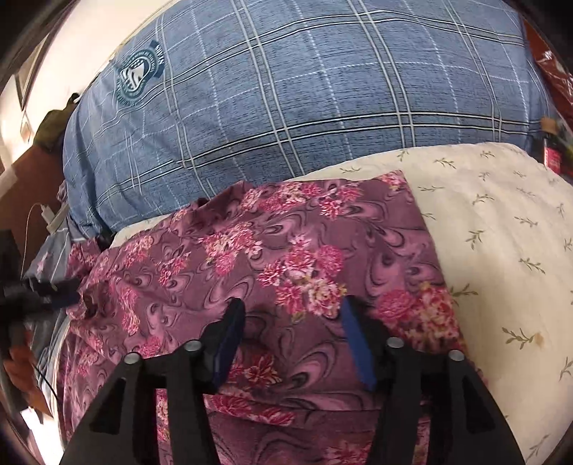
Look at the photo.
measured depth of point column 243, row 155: 0.279 m
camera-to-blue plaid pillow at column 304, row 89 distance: 0.219 m
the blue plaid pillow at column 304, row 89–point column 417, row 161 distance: 0.157 m
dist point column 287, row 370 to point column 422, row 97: 0.296 m
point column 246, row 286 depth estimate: 0.148 m
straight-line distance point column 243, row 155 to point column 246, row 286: 0.203 m
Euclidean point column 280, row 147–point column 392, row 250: 0.204 m
